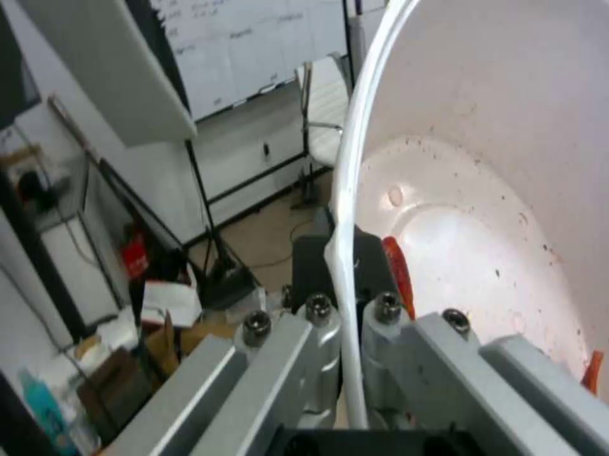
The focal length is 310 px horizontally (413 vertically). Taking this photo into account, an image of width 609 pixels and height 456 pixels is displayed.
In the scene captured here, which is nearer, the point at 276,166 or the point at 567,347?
the point at 567,347

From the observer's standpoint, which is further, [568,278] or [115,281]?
[115,281]

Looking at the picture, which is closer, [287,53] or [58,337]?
[58,337]

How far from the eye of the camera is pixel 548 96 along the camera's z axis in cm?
19.7

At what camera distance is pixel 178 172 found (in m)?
2.608

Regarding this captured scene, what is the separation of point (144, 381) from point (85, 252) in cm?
85.0

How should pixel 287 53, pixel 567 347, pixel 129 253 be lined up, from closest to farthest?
1. pixel 567 347
2. pixel 129 253
3. pixel 287 53

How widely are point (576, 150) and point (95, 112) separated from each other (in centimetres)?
268.5

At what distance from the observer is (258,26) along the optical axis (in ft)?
8.313

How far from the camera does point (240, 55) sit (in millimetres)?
2492

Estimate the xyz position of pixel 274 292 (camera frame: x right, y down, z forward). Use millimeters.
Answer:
(-205, 335, 2116)

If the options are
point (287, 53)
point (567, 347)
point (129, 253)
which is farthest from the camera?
point (287, 53)

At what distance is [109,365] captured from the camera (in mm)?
859

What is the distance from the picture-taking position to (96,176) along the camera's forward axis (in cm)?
226.8

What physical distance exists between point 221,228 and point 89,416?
7.239 ft

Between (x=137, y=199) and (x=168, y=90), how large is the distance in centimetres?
134.0

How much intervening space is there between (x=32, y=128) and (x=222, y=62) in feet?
4.375

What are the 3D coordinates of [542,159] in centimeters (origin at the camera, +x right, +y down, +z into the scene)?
(16.5, -3.5, 21.1)

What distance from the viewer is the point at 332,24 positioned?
2.933m

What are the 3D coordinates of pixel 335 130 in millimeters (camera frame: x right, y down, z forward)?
(212, -498, 2106)

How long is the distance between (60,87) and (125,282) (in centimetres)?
111.7

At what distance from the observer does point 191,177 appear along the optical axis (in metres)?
2.669

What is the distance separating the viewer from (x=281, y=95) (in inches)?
116.96
